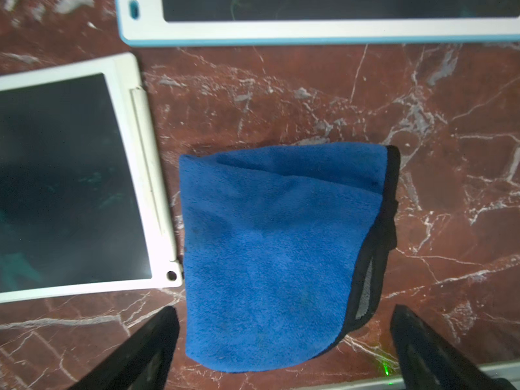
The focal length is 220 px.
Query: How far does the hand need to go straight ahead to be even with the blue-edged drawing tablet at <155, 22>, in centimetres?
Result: 10.8
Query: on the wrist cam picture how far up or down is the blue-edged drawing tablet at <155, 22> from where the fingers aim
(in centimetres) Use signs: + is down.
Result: -11.6
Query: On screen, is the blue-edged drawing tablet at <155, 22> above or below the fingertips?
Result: above
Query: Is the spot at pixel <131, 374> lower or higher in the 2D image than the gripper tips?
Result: lower
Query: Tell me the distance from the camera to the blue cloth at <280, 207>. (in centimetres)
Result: 14.3
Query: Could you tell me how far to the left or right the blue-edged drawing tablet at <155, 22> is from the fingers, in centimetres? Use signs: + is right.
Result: -8.4
